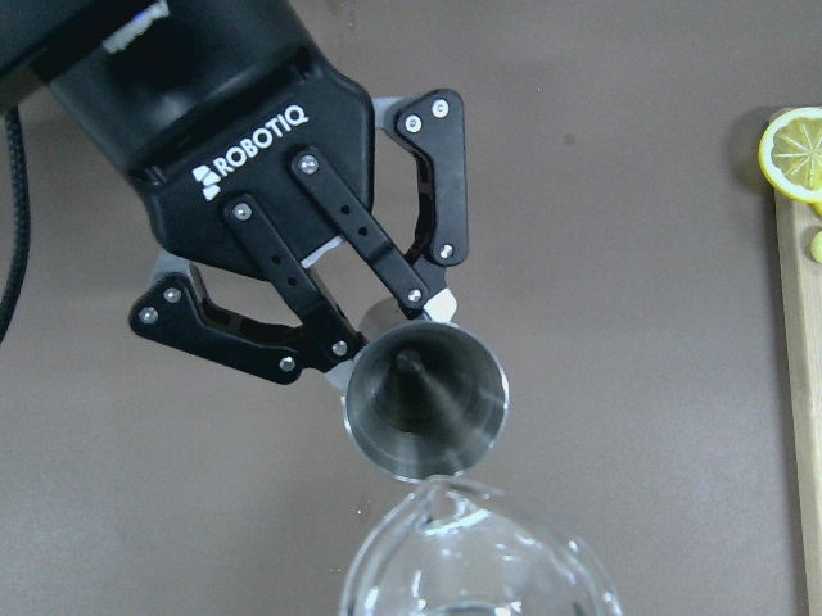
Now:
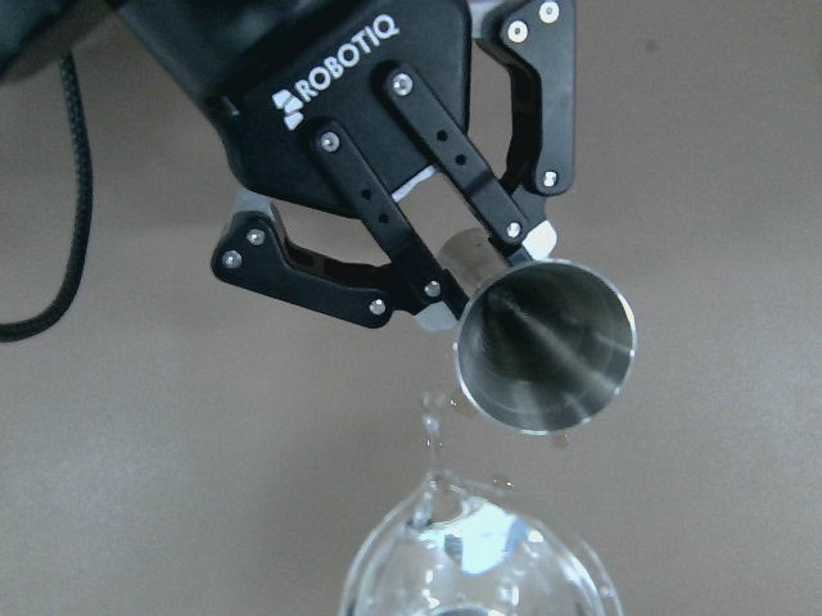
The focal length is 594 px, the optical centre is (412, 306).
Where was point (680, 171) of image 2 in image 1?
[597, 250]
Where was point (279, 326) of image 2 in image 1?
[214, 389]
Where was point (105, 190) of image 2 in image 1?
[51, 253]
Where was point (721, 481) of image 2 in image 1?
[644, 550]
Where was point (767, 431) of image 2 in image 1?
[687, 500]
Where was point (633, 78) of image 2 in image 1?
[554, 166]
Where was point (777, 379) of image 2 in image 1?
[694, 448]
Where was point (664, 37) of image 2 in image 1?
[581, 131]
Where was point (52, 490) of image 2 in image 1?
out of view
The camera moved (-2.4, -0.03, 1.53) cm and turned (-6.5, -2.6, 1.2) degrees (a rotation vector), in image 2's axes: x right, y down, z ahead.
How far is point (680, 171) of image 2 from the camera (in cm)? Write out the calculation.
Match in image 1: (597, 250)
Lens distortion: small
Corrected for the turn = (597, 250) rotated by (6.5, 2.6, -1.2) degrees = (629, 175)
Parallax in x = 629 - 680 = -51 px
Pixels from centre = 629 - 412 = 217 px
Depth = (focal length * move right - pixels from centre * move ahead) / parallax = (594 * (-2.4) - 217 * 1.53) / (-51) = (-1425.6 - 332.01) / (-51) = -1757.61 / (-51) = 34.5 cm
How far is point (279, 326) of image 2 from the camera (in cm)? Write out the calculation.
Match in image 1: (214, 389)
Lens distortion: small
Corrected for the turn = (214, 389) rotated by (6.5, 2.6, -1.2) degrees = (246, 324)
Parallax in x = 246 - 279 = -33 px
Pixels from centre = 246 - 412 = -166 px
Depth = (focal length * move right - pixels from centre * move ahead) / parallax = (594 * (-2.4) - (-166) * 1.53) / (-33) = (-1425.6 - (-253.98)) / (-33) = -1171.62 / (-33) = 35.5 cm
